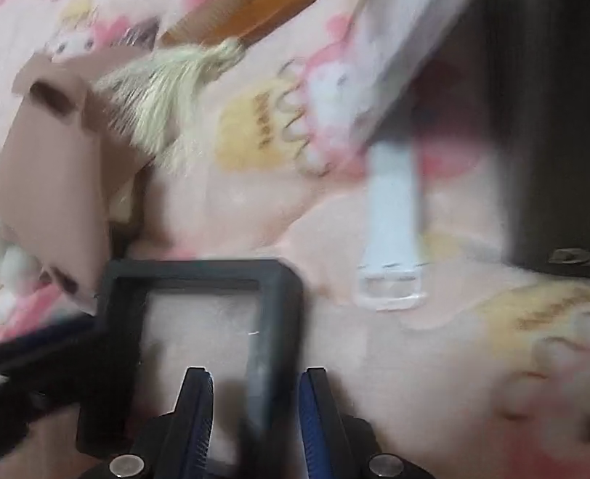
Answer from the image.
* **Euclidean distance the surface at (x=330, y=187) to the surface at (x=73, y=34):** 199 mm.
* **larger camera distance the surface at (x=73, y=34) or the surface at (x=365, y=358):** The surface at (x=73, y=34).
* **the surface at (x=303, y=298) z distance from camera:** 128 mm.
